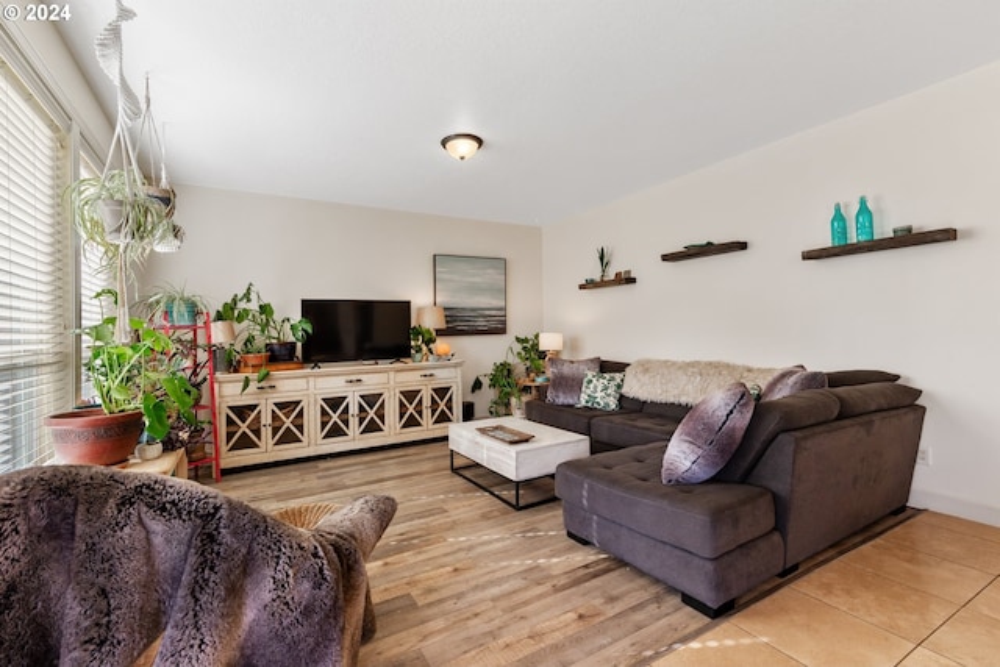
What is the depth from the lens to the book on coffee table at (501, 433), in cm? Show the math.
Edges: (479, 427), (528, 442)
True size parallel to the image plane ≈ 34.7 cm
Apparent size = √((528 − 479)² + (442 − 427)²) = 51 px
Focal length ≈ 460 px
Depth = focal length × true size / apparent size = 460 × 34.7 / 51 = 313.0 cm
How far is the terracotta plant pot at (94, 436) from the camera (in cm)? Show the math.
Edges: (45, 425), (143, 425)
True size parallel to the image plane ≈ 34.7 cm
Apparent size = 143 − 45 = 98 px
Depth = focal length × true size / apparent size = 460 × 34.7 / 98 = 162.9 cm
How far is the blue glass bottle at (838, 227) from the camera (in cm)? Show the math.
Edges: (837, 202), (840, 246)
True size parallel to the image plane ≈ 28.7 cm
Apparent size = √((840 − 837)² + (246 − 202)²) = 44 px
Depth = focal length × true size / apparent size = 460 × 28.7 / 44 = 300.0 cm
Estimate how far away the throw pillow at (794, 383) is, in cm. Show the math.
Edges: (762, 392), (826, 376)
True size parallel to the image plane ≈ 36.2 cm
Apparent size = √((826 − 762)² + (392 − 376)²) = 66 px
Depth = focal length × true size / apparent size = 460 × 36.2 / 66 = 252.3 cm
